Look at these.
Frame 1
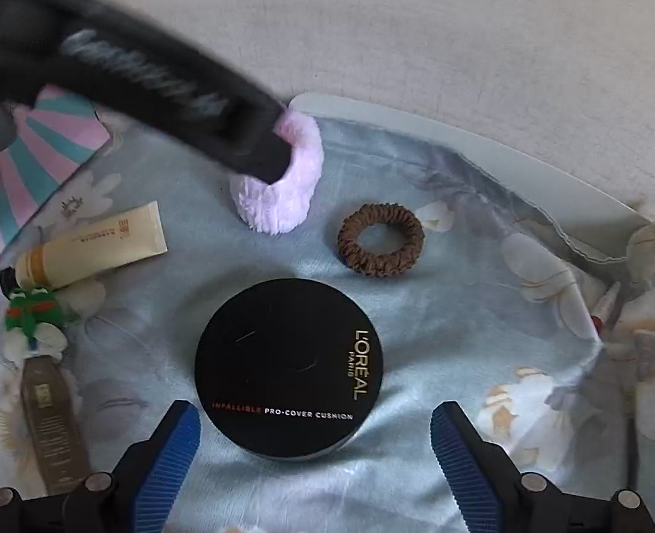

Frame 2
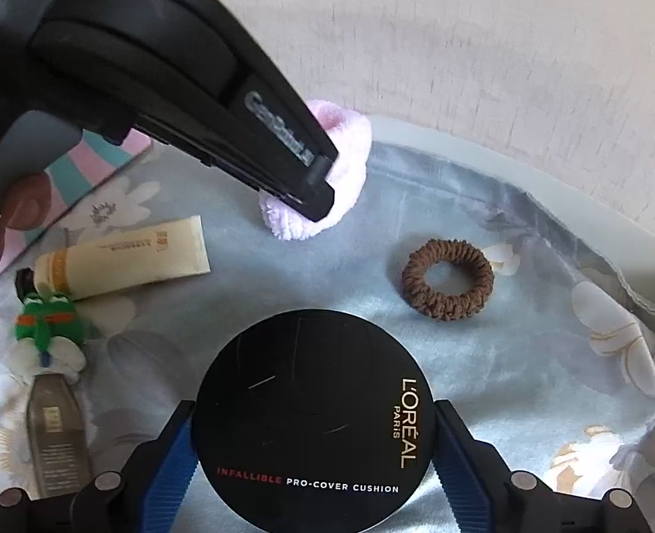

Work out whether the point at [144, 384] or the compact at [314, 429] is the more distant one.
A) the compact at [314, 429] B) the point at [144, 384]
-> B
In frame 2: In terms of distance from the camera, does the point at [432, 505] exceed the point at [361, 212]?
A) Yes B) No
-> B
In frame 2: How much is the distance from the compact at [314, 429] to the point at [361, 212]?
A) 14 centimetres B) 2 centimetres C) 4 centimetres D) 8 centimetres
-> A
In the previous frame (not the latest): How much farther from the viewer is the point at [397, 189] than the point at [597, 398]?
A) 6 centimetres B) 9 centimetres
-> B
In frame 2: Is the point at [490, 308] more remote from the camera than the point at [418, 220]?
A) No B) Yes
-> A
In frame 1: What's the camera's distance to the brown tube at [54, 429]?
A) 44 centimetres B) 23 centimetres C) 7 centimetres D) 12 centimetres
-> D
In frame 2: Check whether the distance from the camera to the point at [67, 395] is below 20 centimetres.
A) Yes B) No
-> A
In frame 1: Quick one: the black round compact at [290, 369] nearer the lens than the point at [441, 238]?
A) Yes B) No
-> A
